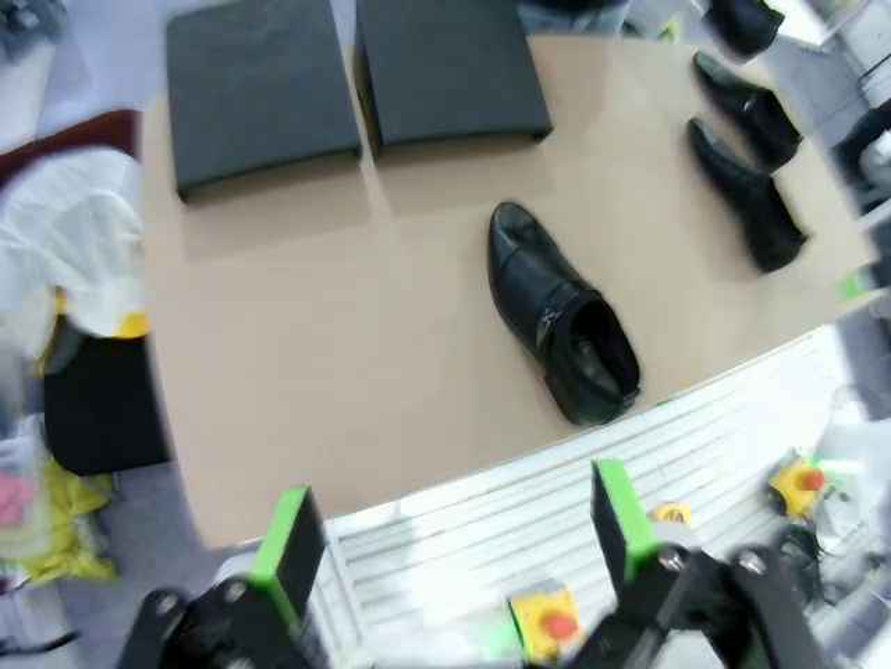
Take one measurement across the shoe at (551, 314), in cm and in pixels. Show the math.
Physical size ≈ 9.6 cm
Edges: (517, 336), (593, 288)
Size in the image = √((593 − 517)² + (336 − 288)²) = 90 px
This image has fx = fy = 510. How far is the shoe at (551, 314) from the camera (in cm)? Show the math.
Depth = focal length × physical size ÷ size in the image = 510 × 9.6 ÷ 90 = 54.4 cm
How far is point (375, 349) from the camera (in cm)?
53.5
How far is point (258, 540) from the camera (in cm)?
46.4
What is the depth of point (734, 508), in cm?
70.9
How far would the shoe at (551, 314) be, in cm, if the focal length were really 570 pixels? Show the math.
Depth = focal length × physical size ÷ size in the image = 570 × 9.6 ÷ 90 = 60.8 cm
